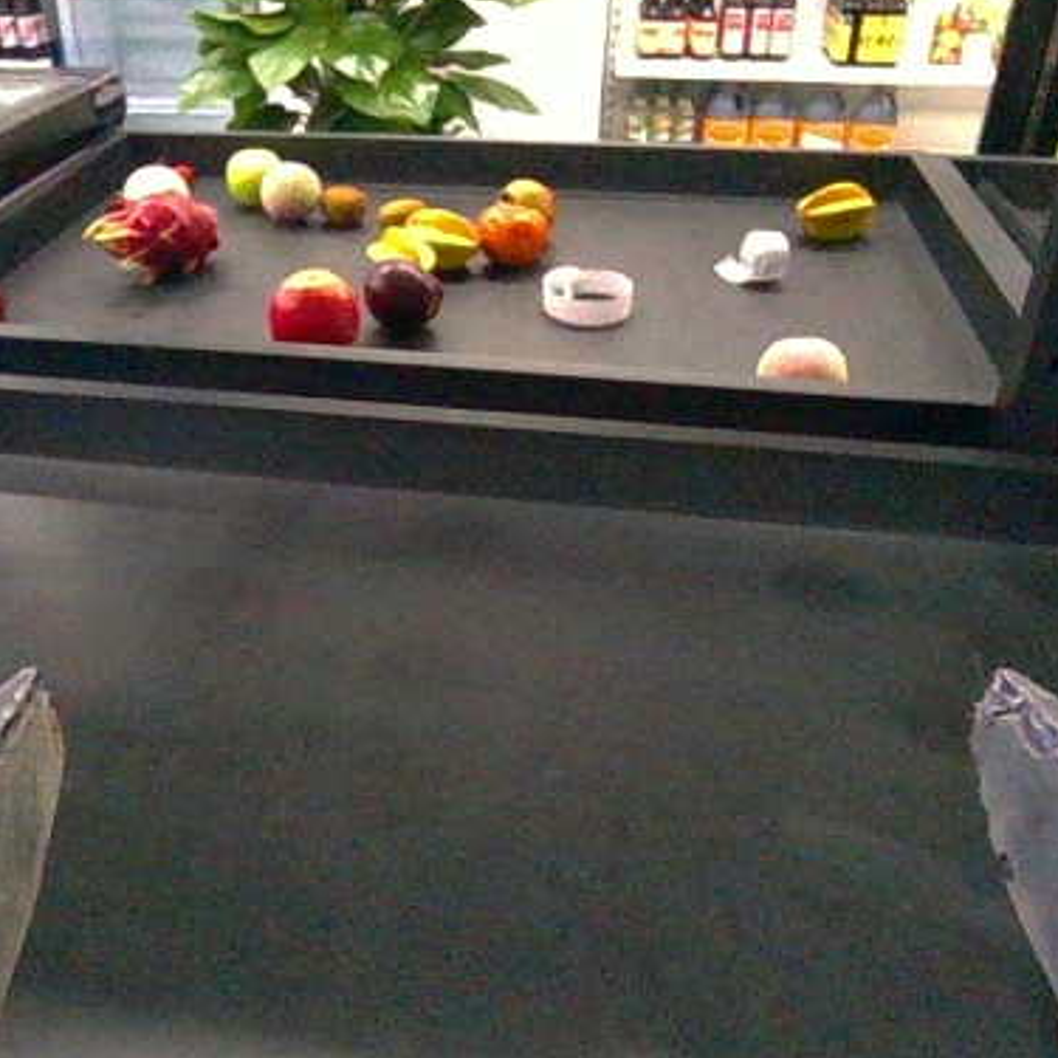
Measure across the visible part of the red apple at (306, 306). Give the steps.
True size ≈ 9.0 cm
Opposite edges: (269, 306), (359, 306)
Size in the image = 359 - 269 = 90 px
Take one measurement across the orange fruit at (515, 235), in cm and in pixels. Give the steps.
True size ≈ 8.2 cm
Opposite edges: (478, 235), (548, 235)
Size in the image = 548 - 478 = 70 px
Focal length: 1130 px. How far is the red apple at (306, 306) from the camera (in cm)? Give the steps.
Distance from the camera = focal length × true size / size in the image = 1130 × 9.0 / 90 = 113.0 cm
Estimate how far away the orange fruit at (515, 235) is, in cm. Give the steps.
Distance from the camera = focal length × true size / size in the image = 1130 × 8.2 / 70 = 132.4 cm
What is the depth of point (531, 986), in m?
0.552
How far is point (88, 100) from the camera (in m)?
1.562
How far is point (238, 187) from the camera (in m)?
1.514
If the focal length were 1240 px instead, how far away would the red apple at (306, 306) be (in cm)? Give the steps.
Distance from the camera = focal length × true size / size in the image = 1240 × 9.0 / 90 = 124.0 cm
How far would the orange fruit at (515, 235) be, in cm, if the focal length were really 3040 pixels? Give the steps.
Distance from the camera = focal length × true size / size in the image = 3040 × 8.2 / 70 = 356.1 cm
